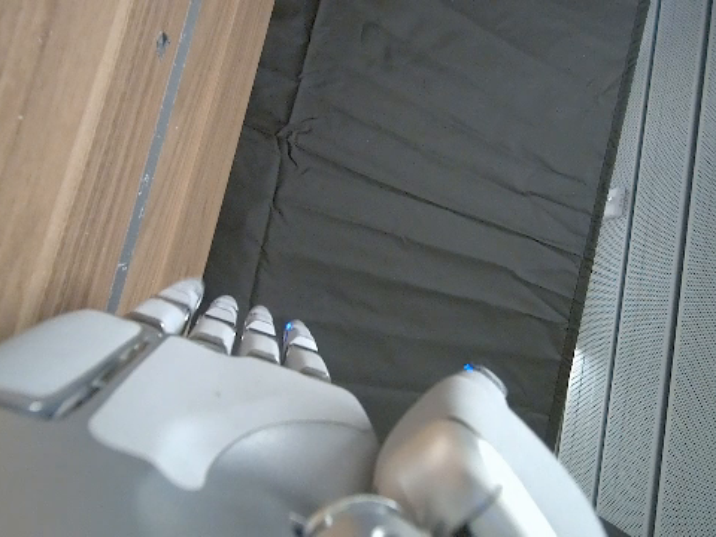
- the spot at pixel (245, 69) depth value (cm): 44.7
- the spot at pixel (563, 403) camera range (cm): 83.1
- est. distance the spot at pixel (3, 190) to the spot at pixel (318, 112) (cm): 58.5
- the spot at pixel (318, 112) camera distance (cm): 64.2
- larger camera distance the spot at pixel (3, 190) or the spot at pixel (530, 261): spot at pixel (530, 261)
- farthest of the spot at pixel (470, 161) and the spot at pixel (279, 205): spot at pixel (470, 161)
